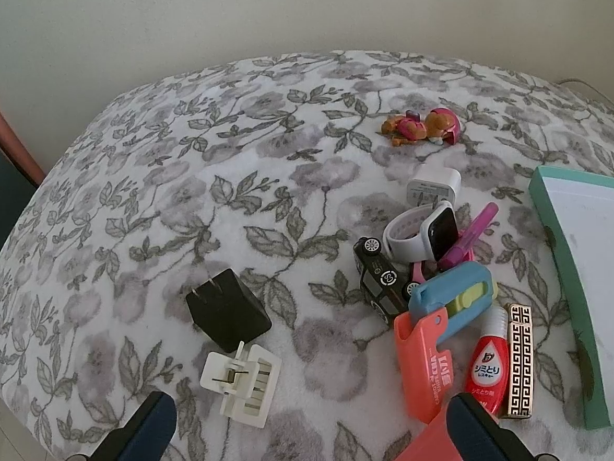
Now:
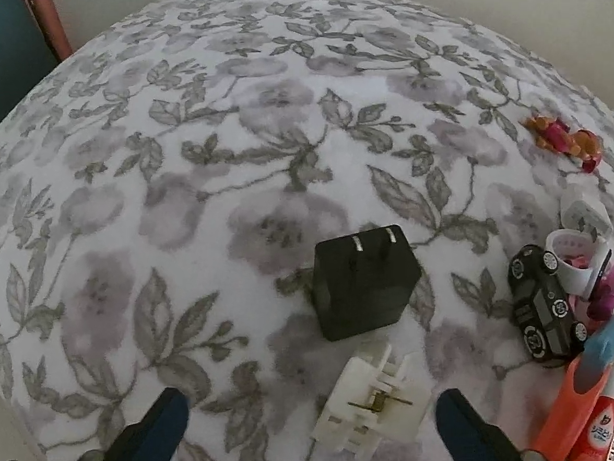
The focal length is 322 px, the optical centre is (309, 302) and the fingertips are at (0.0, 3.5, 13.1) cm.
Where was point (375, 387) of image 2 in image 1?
[228, 368]
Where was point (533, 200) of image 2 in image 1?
[385, 197]
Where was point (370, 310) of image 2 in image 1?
[231, 325]
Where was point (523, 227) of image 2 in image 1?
[374, 224]
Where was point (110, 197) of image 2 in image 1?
[93, 298]
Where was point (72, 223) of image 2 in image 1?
[72, 320]
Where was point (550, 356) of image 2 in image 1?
[391, 318]
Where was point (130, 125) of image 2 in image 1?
[95, 242]
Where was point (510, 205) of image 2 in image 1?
[360, 210]
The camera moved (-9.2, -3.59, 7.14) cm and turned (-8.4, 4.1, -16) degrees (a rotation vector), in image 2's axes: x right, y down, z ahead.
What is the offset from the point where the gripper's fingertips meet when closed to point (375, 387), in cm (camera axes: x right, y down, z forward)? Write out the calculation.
Match in image 1: (228, 368)
Lens distortion: small
With the camera's turn undone = (228, 368) rotated by (8.4, -4.1, 16) degrees = (196, 293)
Disparity in x = 196 - 375 = -179 px
Pixels from centre = 196 - 309 = -113 px
Depth = (focal length · move right - pixels from centre · move ahead) / disparity = (322 · (-9.2) - (-113) · 7.14) / (-179) = (-2962.4 - (-806.82)) / (-179) = -2155.58 / (-179) = 12.0 cm
Right of the camera ≈ 2.6 cm
Down from the camera ≈ 3.3 cm
From the fingertips = (right, down, depth) - fingertips = (2.6, 3.3, 12.0) - (0.0, 3.5, 13.1) = (2.6, -0.2, -1.1) cm
Would the fingertips close on that exact spot? maybe
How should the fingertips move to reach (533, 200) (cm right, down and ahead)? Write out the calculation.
Match in image 1: (385, 197)
Lens distortion: too large to triangulate
Depth ≈ 19.2 cm
Right of the camera ≈ 17.1 cm
Down from the camera ≈ -7.8 cm
From the fingertips = (right, down, depth) - fingertips = (17.1, -7.8, 19.2) - (0.0, 3.5, 13.1) = (17.1, -11.3, 6.1) cm
Would the fingertips close on that exact spot? no
